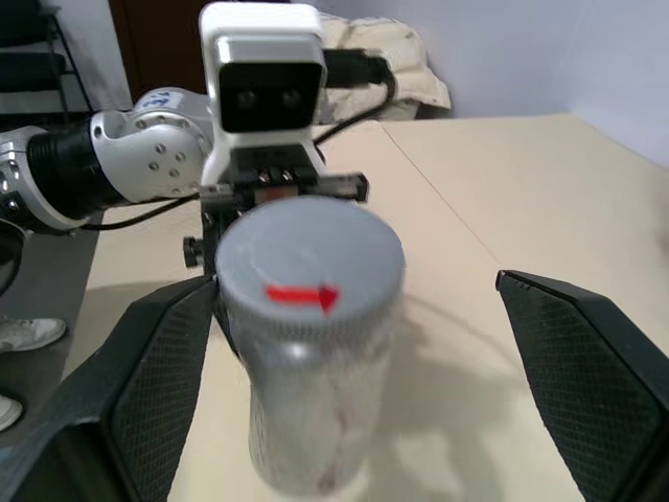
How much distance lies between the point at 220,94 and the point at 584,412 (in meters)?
0.150

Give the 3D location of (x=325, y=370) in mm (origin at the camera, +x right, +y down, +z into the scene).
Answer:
(1, 27, 90)

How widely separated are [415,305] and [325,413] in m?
0.274

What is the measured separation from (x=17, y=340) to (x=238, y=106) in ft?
4.036

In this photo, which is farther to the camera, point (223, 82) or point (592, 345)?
point (223, 82)

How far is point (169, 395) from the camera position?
0.073m

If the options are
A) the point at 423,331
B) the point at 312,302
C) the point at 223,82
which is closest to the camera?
the point at 312,302

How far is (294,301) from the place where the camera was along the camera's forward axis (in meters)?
0.086

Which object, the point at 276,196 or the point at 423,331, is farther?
the point at 423,331

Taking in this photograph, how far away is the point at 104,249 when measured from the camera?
40.0cm

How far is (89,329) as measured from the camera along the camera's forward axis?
0.332 m

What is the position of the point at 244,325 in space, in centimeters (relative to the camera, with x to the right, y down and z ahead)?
(-1.7, 1.7, 8.9)

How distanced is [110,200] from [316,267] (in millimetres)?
212

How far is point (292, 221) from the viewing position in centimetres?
10.8

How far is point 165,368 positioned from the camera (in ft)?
0.233

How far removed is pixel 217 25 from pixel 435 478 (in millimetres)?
272

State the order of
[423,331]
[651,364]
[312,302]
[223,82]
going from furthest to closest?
[423,331], [223,82], [312,302], [651,364]

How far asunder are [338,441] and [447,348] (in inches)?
9.36

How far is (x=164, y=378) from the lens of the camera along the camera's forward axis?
71mm

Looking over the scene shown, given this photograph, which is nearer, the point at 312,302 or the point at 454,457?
the point at 312,302

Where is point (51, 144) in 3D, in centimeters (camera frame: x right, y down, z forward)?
(-15.6, -5.9, 23.9)

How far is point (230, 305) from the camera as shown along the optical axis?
0.091 meters

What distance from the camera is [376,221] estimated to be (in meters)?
0.110
